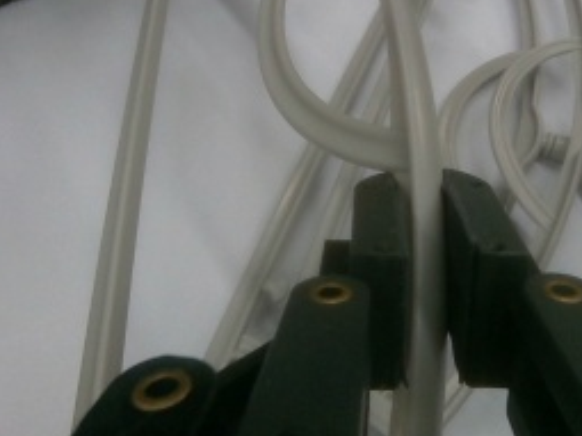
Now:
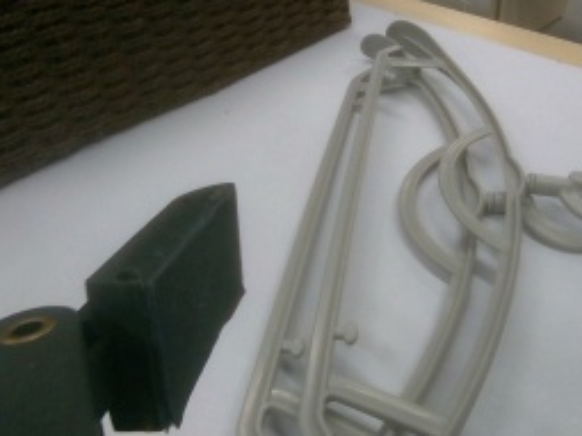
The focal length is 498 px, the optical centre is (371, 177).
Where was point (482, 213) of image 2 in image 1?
[534, 159]
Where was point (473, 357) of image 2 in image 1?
hidden
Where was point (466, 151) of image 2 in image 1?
[539, 68]
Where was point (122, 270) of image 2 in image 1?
on the gripper
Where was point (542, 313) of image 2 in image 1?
hidden
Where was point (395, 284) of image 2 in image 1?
hidden
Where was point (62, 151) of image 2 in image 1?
out of view
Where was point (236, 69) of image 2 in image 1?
out of view
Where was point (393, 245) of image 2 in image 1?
hidden
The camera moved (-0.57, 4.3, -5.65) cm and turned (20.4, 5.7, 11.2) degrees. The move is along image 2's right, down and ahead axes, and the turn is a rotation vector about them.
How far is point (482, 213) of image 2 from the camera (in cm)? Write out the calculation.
In image 1: (534, 159)
Lens distortion: small
Without the rotation = (534, 159) rotated by (-20.4, -5.7, -11.2) degrees = (497, 311)
Parallax in y = 311 − 213 = 98 px
Pixels from centre = 311 − 177 = 134 px
Depth = (focal length × move down − pixels from centre × move ahead) ÷ parallax = (498 × 4.3 − 134 × (-5.65)) ÷ 98 = (2141.4 − (-757.1)) ÷ 98 = 2898.5 ÷ 98 = 29.6 cm
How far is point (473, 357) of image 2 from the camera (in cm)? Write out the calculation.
In image 1: hidden, so can't triangulate
Estimated depth ≈ 22.9 cm
